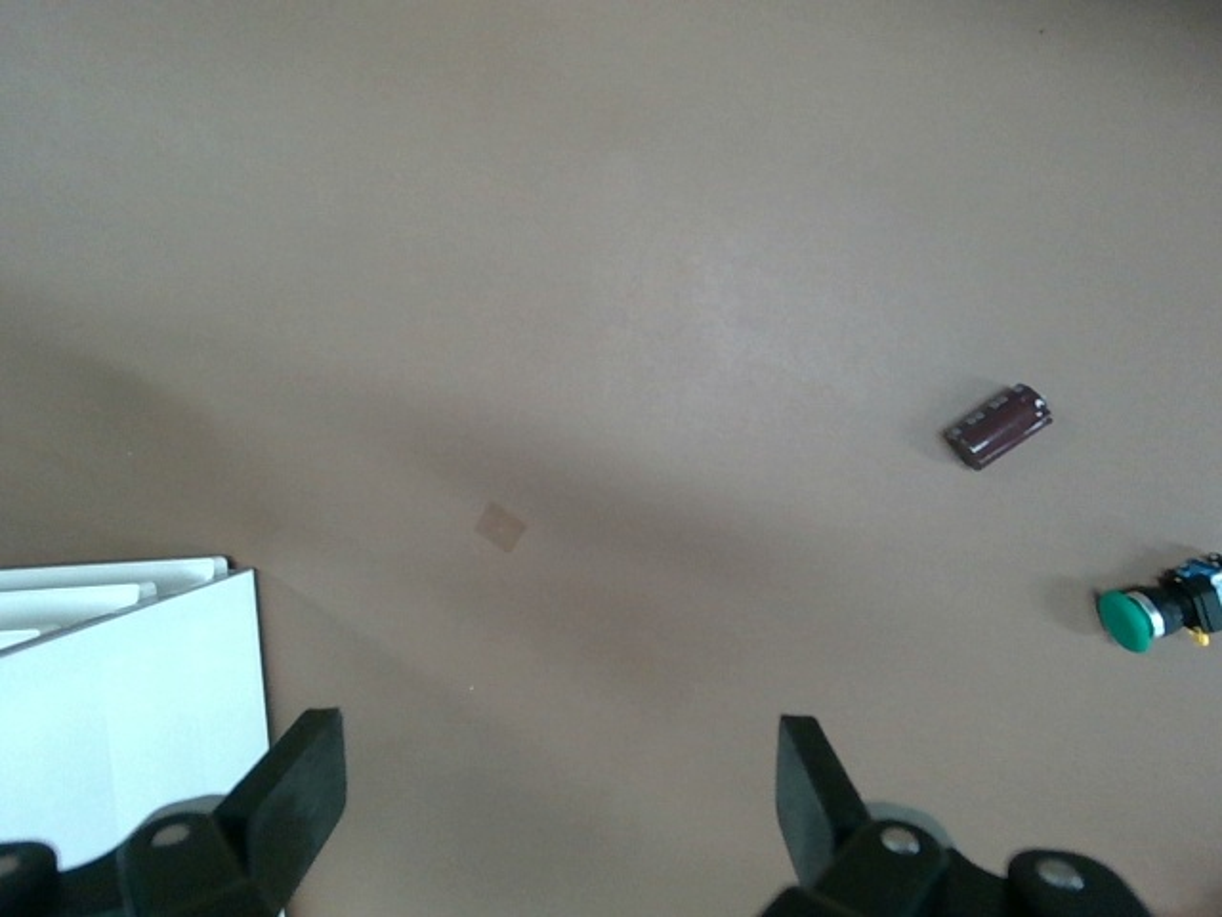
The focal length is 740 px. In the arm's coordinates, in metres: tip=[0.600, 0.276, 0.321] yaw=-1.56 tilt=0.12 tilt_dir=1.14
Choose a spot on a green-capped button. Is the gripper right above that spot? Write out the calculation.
Green-capped button: at (1154, 606)
Where the gripper would land: (650, 520)
Error right in the picture ≈ 0.298 m
Error up in the picture ≈ -0.048 m
Picture right, in the arm's axes = (cos(yaw), sin(yaw)) = (cos(-1.56), sin(-1.56)) = (0.011, -1.000)
Picture up, in the arm's axes = (-sin(yaw), cos(yaw)) = (1.000, 0.011)
Move = error right · picture right + error up · picture up = 0.298 · (0.011, -1.000) + (-0.048) · (1.000, 0.011) = (-0.045, -0.299) m
New position = tip + move = (0.600, 0.276) + (-0.045, -0.299) = (0.555, -0.023) m
Length of the move = √((-0.045)² + (-0.299)²) = 0.302 m
Lined up (within 0.02 m)? 0.302 ≥ 0.02, so no
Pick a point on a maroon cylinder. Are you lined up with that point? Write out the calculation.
Maroon cylinder: at (1001, 425)
Where the gripper would land: (650, 520)
Error right in the picture ≈ 0.210 m
Error up in the picture ≈ 0.060 m
Picture right, in the arm's axes = (cos(yaw), sin(yaw)) = (cos(-1.56), sin(-1.56)) = (0.011, -1.000)
Picture up, in the arm's axes = (-sin(yaw), cos(yaw)) = (1.000, 0.011)
Move = error right · picture right + error up · picture up = 0.210 · (0.011, -1.000) + 0.060 · (1.000, 0.011) = (0.062, -0.209) m
New position = tip + move = (0.600, 0.276) + (0.062, -0.209) = (0.662, 0.067) m
Length of the move = √(0.062² + (-0.209)²) = 0.218 m
Lined up (within 0.02 m)? 0.218 ≥ 0.02, so no
